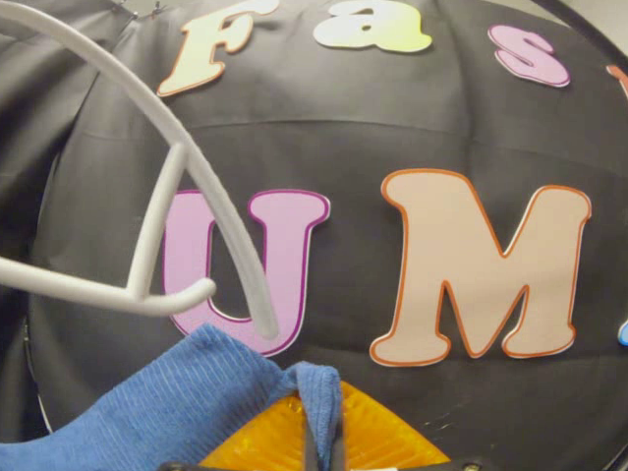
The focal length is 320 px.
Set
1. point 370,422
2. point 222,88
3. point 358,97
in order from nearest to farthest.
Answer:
point 370,422
point 358,97
point 222,88

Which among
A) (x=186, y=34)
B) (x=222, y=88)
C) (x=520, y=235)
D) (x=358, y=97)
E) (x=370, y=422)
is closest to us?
(x=370, y=422)

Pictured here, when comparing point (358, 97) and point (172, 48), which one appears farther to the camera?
point (172, 48)

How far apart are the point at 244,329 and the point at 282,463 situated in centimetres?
37.6

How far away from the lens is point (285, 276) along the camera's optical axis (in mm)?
426

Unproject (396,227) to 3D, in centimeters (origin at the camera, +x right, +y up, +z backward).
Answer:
(10.9, 1.3, -40.6)

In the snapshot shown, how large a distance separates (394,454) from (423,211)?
360 mm

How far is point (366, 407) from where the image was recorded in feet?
0.35

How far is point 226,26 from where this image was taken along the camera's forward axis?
0.55 m

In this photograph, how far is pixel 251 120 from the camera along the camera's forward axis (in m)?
0.48

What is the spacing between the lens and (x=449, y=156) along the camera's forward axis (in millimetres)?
416

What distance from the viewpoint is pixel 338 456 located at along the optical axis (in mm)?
75

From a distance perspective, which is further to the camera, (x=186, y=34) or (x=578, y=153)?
(x=186, y=34)

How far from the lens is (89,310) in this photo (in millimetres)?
454

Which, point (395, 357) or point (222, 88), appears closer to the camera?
point (395, 357)

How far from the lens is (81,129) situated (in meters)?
0.53

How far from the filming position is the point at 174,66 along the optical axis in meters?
0.55

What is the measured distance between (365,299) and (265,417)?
31.1cm

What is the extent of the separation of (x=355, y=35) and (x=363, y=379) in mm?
681

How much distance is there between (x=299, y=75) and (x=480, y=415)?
0.69 metres

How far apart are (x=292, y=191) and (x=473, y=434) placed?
49.9 cm

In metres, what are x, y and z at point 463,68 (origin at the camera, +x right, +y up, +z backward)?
(0.271, 0.358, -0.458)

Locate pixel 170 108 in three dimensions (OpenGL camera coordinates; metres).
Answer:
(-0.284, 0.290, -0.534)
